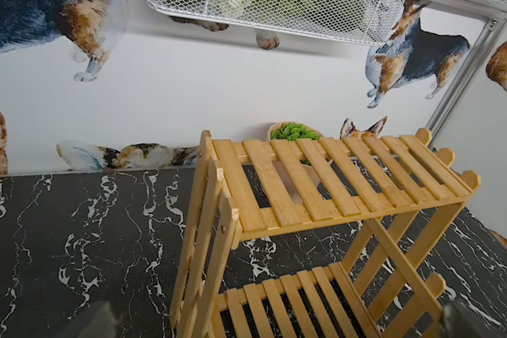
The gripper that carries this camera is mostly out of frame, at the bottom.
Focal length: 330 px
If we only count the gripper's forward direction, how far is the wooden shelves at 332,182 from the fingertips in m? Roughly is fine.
It's 0.19 m.
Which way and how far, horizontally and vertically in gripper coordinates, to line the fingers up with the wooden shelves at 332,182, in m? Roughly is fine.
To line the gripper up with the wooden shelves at 332,182 in its own frame, it should move 0.05 m to the right and 0.09 m down.
